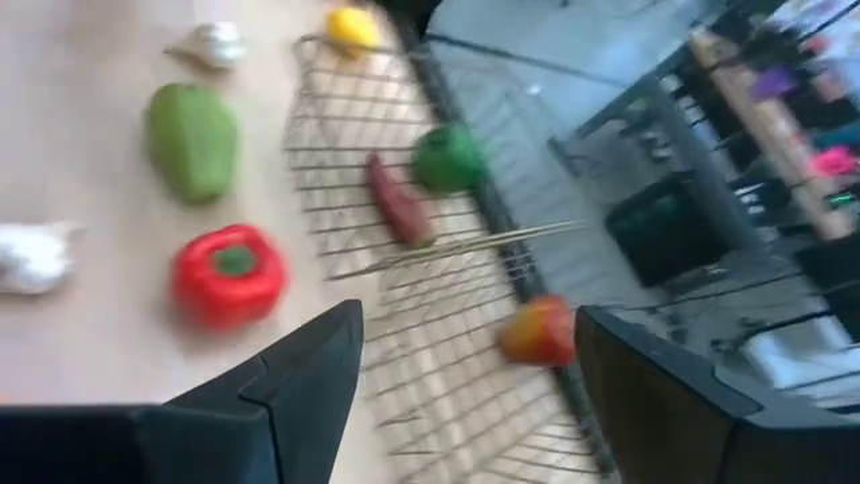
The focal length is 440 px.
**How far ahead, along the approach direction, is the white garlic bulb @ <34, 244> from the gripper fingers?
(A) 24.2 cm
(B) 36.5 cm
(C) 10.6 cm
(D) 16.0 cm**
D

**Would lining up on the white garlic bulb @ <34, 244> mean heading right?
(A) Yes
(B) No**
B

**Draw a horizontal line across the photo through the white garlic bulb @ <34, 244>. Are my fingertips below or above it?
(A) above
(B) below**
B

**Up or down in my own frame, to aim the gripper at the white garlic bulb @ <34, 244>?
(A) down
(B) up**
A

